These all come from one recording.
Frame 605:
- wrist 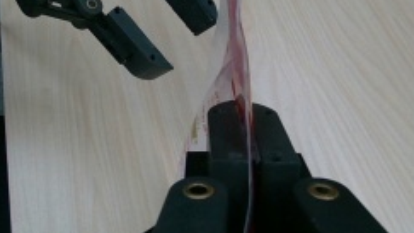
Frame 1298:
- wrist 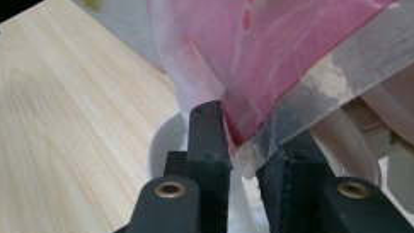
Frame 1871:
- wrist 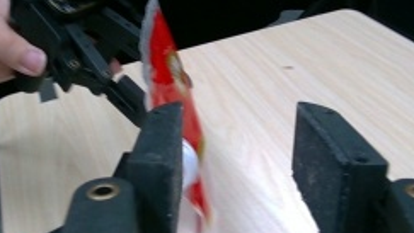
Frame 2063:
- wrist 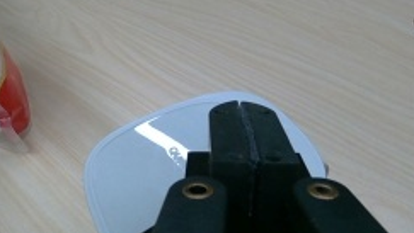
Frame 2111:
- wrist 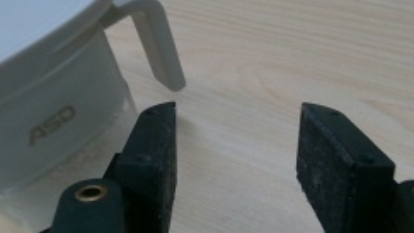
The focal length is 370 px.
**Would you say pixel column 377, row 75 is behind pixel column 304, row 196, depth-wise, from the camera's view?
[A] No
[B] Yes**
B

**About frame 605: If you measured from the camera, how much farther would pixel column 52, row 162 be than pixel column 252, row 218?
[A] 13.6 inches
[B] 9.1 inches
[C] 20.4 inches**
B

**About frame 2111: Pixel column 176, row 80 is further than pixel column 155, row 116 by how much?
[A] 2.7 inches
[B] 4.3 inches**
B

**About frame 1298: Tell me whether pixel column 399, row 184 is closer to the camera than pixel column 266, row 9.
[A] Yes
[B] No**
B

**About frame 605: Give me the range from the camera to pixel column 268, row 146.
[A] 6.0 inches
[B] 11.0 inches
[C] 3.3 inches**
C

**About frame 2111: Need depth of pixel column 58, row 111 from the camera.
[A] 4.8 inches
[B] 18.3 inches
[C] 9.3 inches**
A

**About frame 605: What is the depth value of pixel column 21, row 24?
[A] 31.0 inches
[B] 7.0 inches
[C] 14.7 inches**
C

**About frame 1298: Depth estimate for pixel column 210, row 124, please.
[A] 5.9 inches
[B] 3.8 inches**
B

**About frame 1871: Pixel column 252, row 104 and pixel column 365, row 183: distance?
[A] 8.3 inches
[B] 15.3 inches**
B

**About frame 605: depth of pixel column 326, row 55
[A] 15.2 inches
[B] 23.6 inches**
A

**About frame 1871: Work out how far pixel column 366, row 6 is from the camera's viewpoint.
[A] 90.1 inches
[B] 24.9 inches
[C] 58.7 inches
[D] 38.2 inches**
C

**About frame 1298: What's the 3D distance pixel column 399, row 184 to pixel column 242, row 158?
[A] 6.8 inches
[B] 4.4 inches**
B

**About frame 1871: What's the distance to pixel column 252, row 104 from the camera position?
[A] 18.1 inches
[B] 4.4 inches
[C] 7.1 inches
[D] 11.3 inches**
A

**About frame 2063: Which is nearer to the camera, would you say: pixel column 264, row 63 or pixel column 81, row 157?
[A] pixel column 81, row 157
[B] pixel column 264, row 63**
A

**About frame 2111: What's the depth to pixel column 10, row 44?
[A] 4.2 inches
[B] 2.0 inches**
A

